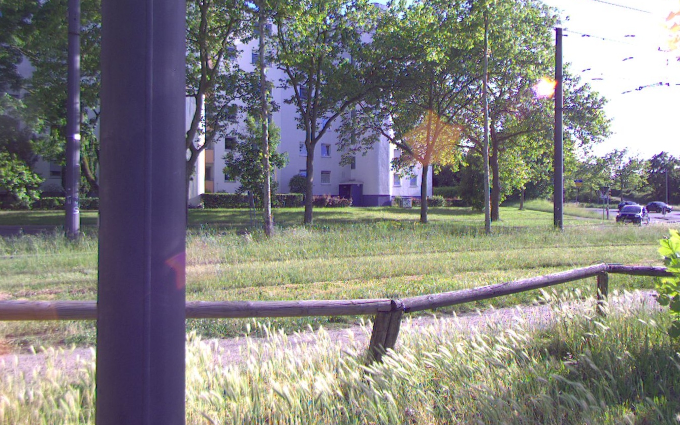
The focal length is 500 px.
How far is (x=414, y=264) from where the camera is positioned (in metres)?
9.85

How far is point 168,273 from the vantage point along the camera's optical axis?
7871mm

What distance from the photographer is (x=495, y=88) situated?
124ft

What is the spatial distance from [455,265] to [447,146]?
113ft

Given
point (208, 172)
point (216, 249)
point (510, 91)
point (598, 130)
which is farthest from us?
point (208, 172)

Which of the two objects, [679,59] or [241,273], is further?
[241,273]

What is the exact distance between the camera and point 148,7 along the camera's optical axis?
1.83 meters

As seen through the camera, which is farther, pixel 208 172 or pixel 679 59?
pixel 208 172

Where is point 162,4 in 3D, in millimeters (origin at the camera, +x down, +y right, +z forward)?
(-757, -672, 1867)

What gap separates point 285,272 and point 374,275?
154 centimetres

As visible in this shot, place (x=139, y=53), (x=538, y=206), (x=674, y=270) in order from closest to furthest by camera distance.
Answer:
(x=139, y=53)
(x=674, y=270)
(x=538, y=206)

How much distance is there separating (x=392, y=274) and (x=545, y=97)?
2413 centimetres

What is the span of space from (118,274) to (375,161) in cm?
4479

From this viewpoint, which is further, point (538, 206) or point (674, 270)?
point (538, 206)

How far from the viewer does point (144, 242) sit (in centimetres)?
1093

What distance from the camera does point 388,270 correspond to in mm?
9170

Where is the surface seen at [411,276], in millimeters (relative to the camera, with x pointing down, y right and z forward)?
(1034, 1206, 8462)

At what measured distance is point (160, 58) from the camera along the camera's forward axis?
73.6 inches

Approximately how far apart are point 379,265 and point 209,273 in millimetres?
3154

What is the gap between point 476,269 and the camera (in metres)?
9.13

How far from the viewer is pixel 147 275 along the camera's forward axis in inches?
307

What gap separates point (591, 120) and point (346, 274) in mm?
27678

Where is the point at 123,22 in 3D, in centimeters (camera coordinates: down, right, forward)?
(-67, -79, 179)
